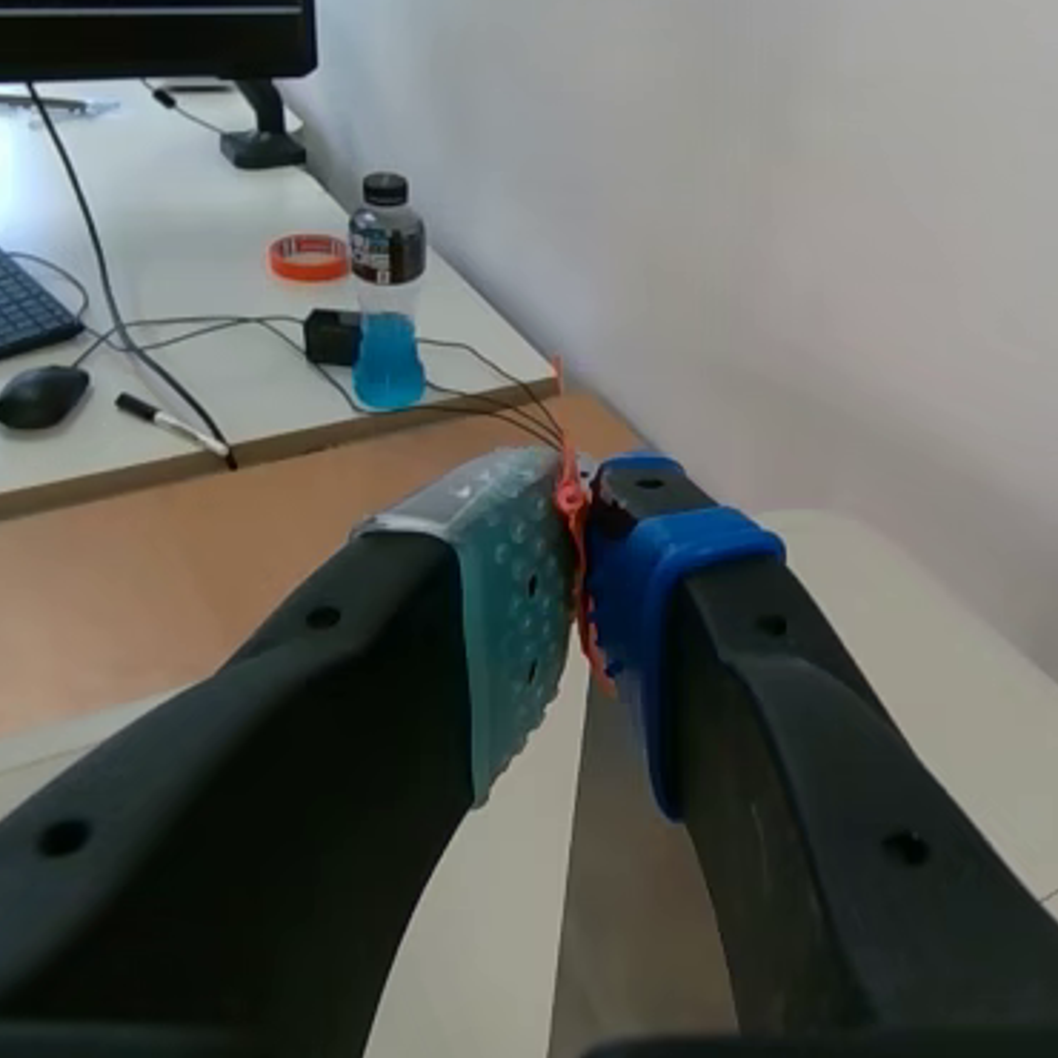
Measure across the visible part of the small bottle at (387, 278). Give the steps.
Physical span ~ 22.6 cm
Edge pixels: (387, 175), (387, 407)
Span in pixels = 407 - 175 = 232 px
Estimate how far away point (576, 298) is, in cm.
117.0
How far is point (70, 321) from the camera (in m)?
1.119
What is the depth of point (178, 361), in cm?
111.1
